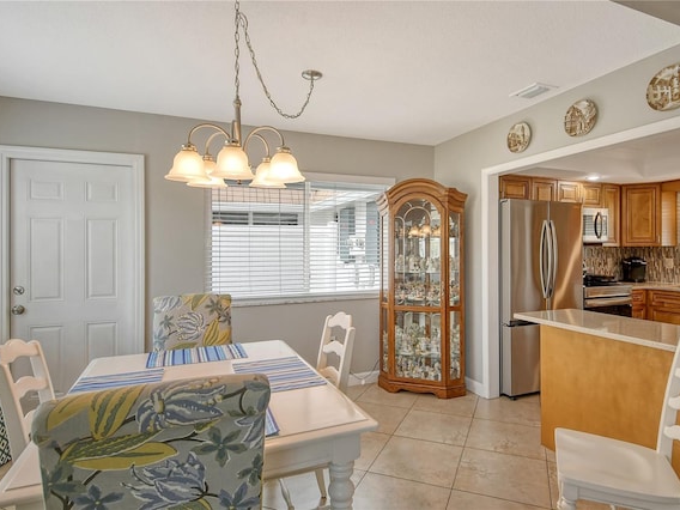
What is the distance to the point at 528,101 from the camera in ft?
9.96

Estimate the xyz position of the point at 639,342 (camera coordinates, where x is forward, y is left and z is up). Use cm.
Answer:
(197, -149, -44)

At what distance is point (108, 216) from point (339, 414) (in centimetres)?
276

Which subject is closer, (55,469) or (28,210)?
(55,469)

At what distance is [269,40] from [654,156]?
13.1ft

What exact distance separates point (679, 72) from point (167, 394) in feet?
9.36

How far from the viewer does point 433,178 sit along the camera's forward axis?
4.45 m

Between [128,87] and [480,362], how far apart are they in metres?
3.66

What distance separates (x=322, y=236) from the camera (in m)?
4.05

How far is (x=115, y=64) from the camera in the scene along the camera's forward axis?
99.2 inches

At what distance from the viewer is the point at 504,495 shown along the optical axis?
2233 mm

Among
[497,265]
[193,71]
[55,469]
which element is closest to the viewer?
[55,469]

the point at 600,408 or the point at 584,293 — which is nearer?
the point at 600,408

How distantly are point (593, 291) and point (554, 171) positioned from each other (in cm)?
139

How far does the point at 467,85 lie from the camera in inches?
110

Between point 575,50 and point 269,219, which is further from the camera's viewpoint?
point 269,219

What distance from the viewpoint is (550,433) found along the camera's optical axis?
2689 millimetres

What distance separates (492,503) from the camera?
7.08 ft

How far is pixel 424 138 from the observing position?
4134 mm

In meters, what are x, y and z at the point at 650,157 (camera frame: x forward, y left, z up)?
(4.04, -3.18, 1.00)

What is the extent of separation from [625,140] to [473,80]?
101 centimetres

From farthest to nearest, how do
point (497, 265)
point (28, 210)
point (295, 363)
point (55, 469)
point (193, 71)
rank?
point (497, 265) → point (28, 210) → point (193, 71) → point (295, 363) → point (55, 469)

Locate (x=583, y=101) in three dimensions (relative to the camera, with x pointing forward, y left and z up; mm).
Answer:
(2690, -1646, 1038)
